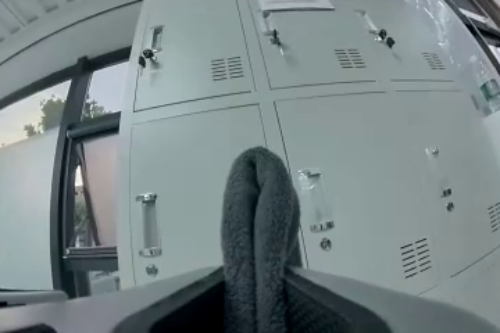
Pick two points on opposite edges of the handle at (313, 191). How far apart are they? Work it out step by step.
True size: about 11.3 cm
Edges: (307, 168), (323, 231)
Size in the image = sqrt((323 - 307)^2 + (231 - 168)^2) = 65 px
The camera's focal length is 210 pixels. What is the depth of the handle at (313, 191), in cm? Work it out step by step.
Distance from the camera = focal length * true size / size in the image = 210 * 11.3 / 65 = 36.5 cm
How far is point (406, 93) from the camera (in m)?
0.422
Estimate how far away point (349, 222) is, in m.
0.337
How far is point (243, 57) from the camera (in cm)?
44.4
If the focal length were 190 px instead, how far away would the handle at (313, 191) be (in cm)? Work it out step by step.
Distance from the camera = focal length * true size / size in the image = 190 * 11.3 / 65 = 33.0 cm
